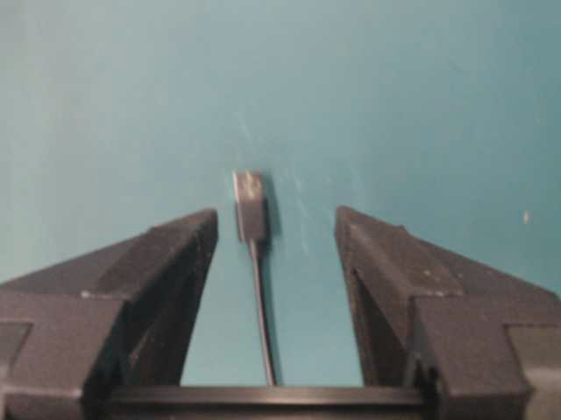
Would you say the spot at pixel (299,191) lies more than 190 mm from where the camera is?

Yes.

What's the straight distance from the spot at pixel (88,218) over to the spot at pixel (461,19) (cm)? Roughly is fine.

~19 cm.

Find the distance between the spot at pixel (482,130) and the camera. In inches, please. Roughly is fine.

~10 in.

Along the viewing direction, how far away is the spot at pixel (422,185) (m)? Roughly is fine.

~0.24 m.

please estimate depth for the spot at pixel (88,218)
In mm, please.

~247 mm.

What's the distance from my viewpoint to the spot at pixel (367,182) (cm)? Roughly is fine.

~24 cm.

